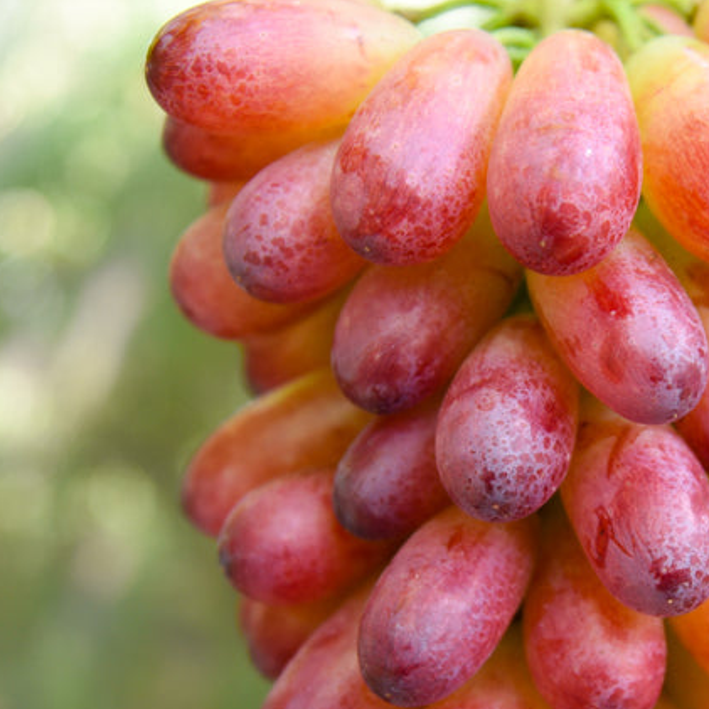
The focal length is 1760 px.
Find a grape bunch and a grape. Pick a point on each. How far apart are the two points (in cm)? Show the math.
Grape bunch: at (568, 479), depth ~ 25.2 cm
Grape: at (273, 61), depth ~ 25.4 cm
Difference in the image plane ~ 7.4 cm
Depth difference = 25.4 - 25.2 = 0.2 cm
Distance = sqrt(difference in the image plane**2 + depth difference**2) = sqrt(7.4**2 + 0.2**2) = 7.4 cm
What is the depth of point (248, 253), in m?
0.251
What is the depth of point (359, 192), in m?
0.238
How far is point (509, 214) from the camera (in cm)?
23.4
